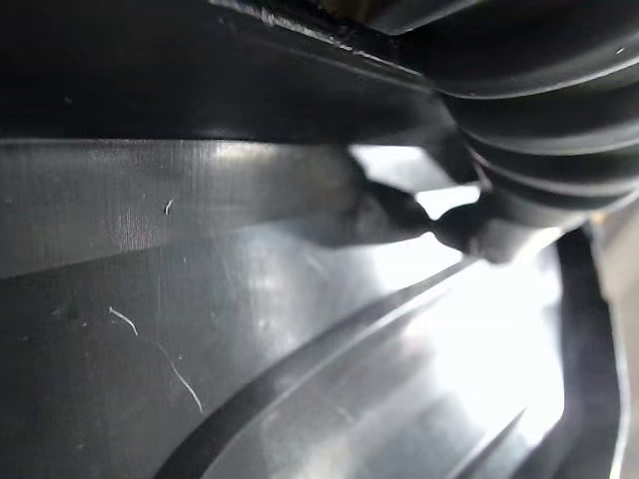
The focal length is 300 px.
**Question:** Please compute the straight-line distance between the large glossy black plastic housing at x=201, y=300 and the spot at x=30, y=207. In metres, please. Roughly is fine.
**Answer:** 0.06 metres

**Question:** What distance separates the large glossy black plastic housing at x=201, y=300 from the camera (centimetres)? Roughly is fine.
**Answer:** 10 centimetres

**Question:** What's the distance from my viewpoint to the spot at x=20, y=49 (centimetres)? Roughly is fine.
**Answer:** 7 centimetres

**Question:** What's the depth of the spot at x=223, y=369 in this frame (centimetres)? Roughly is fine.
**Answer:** 9 centimetres

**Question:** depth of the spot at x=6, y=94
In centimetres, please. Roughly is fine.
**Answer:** 7 centimetres

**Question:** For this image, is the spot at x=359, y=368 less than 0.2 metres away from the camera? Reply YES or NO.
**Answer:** YES

